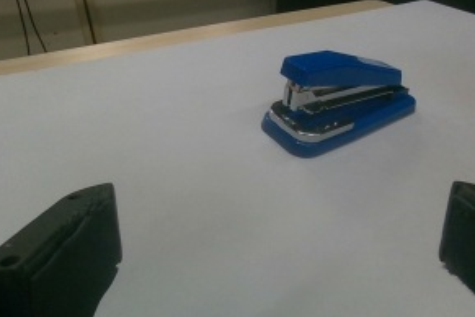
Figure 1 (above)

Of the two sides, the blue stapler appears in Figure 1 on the right.
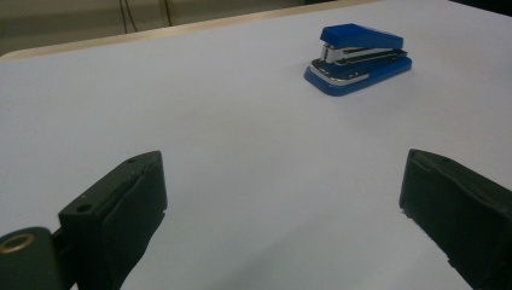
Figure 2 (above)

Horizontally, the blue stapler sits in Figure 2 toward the right.
